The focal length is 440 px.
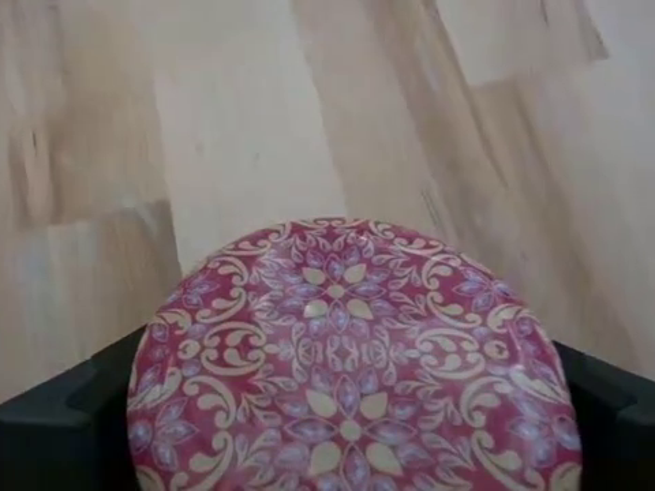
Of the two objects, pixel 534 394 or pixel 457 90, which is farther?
pixel 457 90

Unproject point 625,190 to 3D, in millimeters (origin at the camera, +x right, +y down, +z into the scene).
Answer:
(76, -14, 120)

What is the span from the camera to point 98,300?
99 millimetres

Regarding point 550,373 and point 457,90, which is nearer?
point 550,373

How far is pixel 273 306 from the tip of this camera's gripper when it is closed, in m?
0.039

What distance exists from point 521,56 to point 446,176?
47 mm

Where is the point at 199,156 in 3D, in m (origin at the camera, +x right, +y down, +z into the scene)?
(-0.033, -0.023, 0.113)

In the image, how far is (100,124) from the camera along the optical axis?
11.3 cm

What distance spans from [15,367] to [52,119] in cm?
6.5

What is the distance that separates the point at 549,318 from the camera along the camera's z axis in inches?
4.27

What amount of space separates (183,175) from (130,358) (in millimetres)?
55

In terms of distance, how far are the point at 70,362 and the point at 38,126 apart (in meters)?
0.064

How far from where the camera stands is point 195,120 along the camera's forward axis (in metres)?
0.116

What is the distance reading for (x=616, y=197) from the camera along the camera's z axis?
0.120 metres

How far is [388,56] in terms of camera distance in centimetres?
12.8

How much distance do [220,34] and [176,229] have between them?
0.200ft

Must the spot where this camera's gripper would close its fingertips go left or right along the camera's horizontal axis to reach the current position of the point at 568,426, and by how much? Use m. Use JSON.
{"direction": "right", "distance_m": 0.033}

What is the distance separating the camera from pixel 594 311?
0.110m

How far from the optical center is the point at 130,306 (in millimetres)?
99

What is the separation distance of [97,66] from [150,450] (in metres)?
0.108

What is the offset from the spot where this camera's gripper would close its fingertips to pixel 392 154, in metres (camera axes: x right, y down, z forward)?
(0.017, -0.043, 0.009)

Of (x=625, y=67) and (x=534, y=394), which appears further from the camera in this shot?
(x=625, y=67)

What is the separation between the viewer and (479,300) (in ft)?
0.247

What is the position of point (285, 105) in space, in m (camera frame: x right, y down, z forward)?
(-0.012, -0.038, 0.120)
